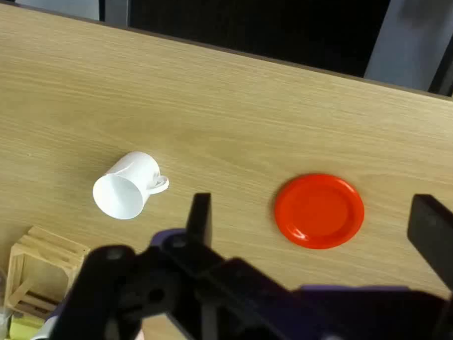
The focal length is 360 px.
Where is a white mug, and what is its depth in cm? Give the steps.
Location: (133, 179)
Edges: (102, 210), (156, 162)
Span in pixels = sqrt((156 - 102)^2 + (210 - 162)^2) = 72 px
Real span ≈ 10.2 cm
Depth = focal length * real span / span in pixels = 360 * 10.2 / 72 = 51.0 cm
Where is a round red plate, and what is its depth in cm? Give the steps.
Location: (318, 208)
Edges: (274, 211), (363, 211)
Span in pixels = 363 - 274 = 89 px
Real span ≈ 13.3 cm
Depth = focal length * real span / span in pixels = 360 * 13.3 / 89 = 53.8 cm
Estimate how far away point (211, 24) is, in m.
1.03
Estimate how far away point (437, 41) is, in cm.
95.5
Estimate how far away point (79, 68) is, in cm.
50.7
